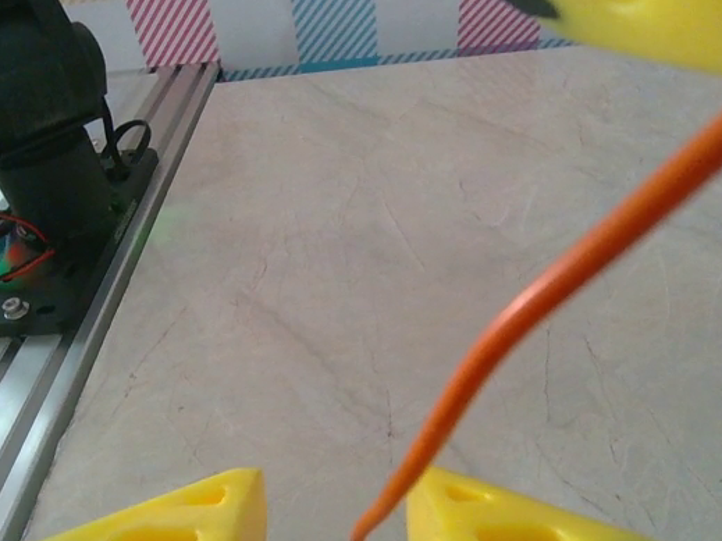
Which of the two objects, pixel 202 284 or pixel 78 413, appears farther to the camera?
pixel 202 284

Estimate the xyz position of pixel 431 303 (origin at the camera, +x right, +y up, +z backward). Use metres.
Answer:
(0.037, -0.018, -0.291)

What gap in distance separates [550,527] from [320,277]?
250 mm

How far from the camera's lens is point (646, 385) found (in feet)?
0.799

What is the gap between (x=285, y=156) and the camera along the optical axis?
0.428 metres

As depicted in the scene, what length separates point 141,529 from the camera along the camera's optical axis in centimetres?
6.9

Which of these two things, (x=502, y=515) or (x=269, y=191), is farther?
(x=269, y=191)

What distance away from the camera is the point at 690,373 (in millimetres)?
247

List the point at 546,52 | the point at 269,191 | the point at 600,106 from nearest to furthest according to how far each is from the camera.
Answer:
the point at 269,191 < the point at 600,106 < the point at 546,52

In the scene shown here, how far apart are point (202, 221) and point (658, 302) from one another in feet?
0.901

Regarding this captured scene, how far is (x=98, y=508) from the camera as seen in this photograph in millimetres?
212

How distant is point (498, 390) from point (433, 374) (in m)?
0.030

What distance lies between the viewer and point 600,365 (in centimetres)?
25.4

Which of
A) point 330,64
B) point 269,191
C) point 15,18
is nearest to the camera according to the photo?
point 15,18

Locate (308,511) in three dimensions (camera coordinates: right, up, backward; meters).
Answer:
(-0.021, -0.093, -0.208)

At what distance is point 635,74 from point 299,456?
0.445 meters

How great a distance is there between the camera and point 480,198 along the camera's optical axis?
36.3 centimetres

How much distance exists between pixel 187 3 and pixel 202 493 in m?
0.601

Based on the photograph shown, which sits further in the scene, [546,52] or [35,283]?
[546,52]

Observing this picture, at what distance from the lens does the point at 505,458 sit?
221 mm

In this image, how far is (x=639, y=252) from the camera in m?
0.311

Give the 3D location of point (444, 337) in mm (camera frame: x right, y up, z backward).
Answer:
(41, -33, -273)

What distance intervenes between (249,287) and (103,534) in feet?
0.816
